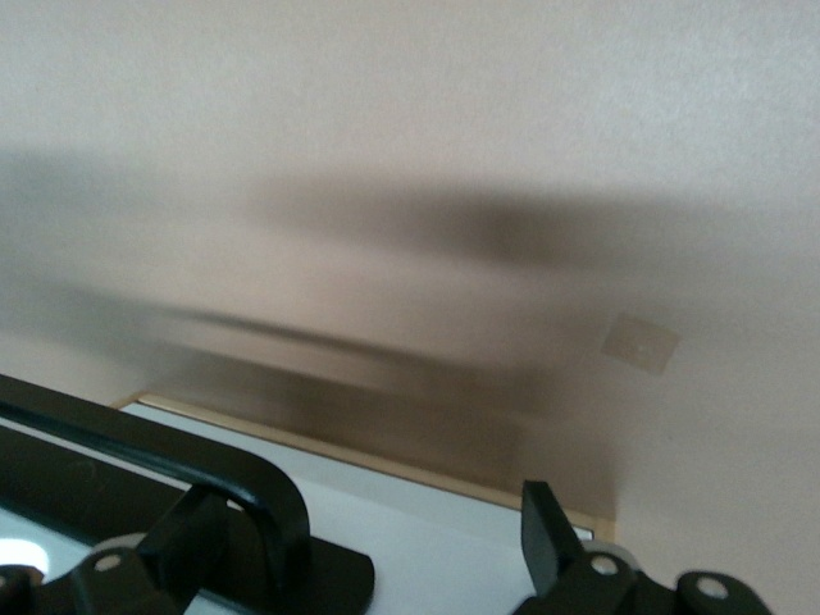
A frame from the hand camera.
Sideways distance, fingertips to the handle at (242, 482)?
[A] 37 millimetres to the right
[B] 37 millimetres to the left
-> B
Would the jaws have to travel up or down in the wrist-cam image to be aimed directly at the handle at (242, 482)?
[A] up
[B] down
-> A
